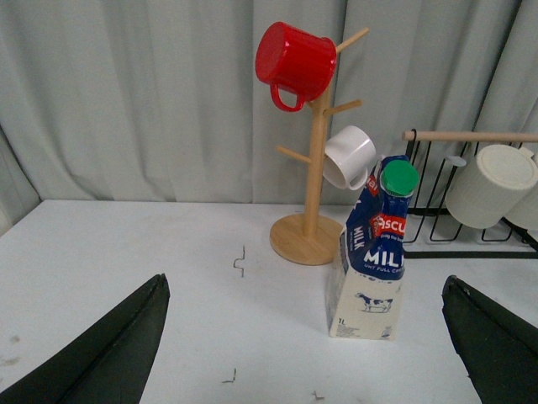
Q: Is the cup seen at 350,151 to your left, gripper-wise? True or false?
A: false
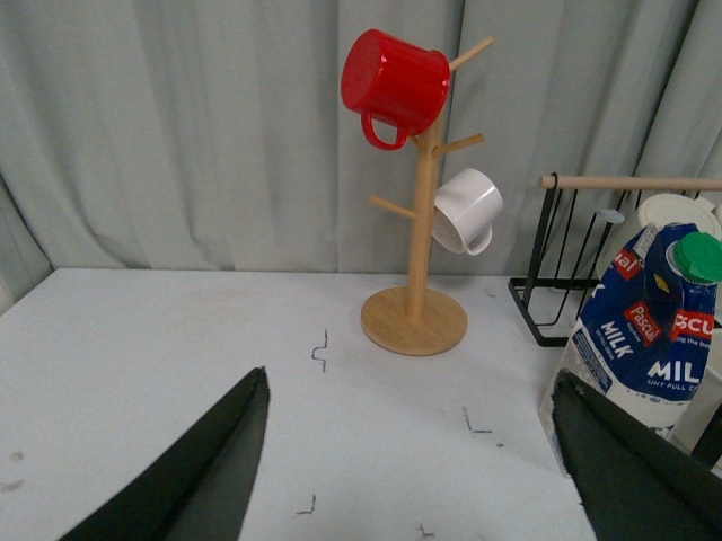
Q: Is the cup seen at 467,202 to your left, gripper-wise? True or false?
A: false
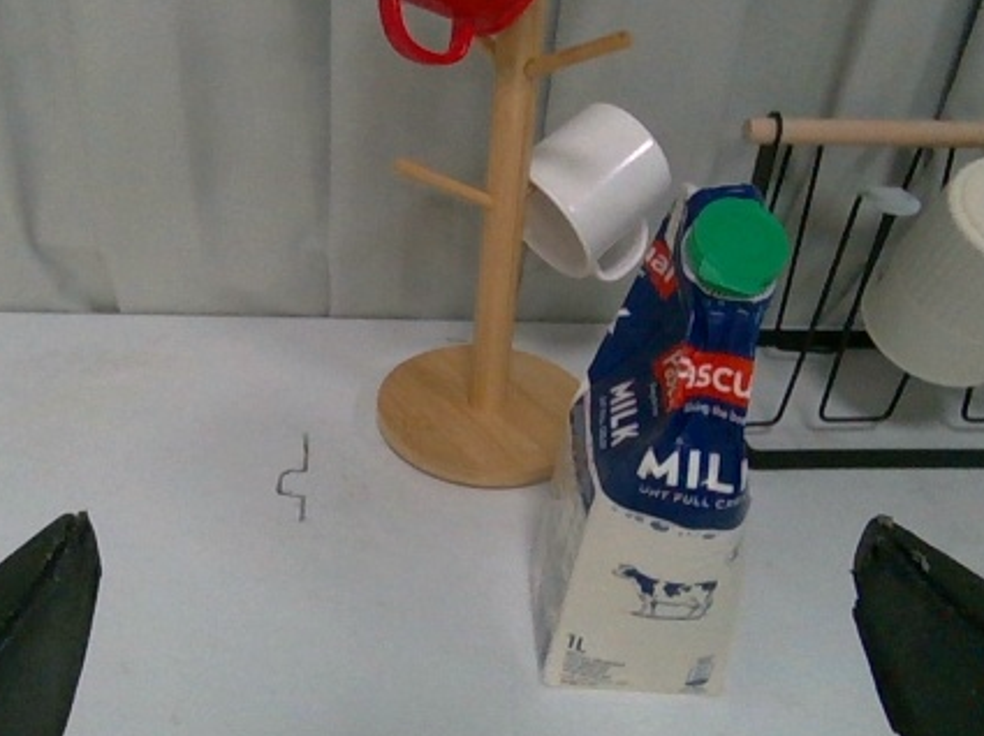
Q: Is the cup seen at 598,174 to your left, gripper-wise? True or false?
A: false
